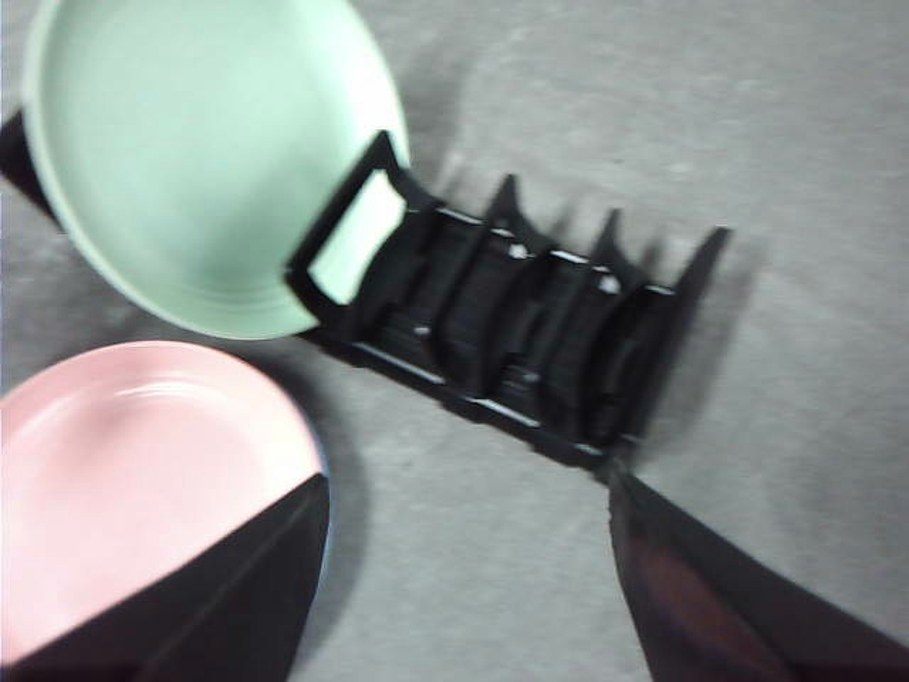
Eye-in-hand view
Q: how far are the fingertips from the rack at (526, 334)? Give it in inches. Leave out the unit.
=> 9.3
If I want the fingers aimed exactly at the green plate at (186, 158), how do I shift them without going forward? Give it in inches.
=> left: 5.5 / up: 1.6
How far past the fingertips, in the pointing direction, is the green plate at (186, 158)? Give it in inches. Leave out the unit.
=> 8.9
